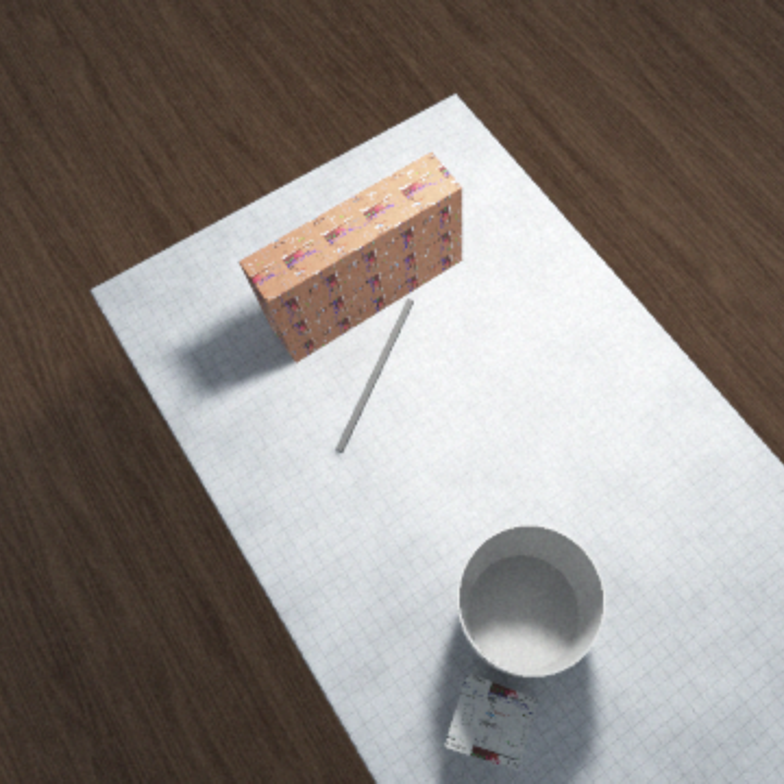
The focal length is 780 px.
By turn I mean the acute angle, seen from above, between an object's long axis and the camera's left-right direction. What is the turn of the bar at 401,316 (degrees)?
67
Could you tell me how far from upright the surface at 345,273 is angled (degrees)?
0
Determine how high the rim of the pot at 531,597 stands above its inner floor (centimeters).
11.1
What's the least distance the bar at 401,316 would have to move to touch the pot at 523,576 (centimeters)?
20.4
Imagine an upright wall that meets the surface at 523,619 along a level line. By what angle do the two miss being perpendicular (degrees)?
0
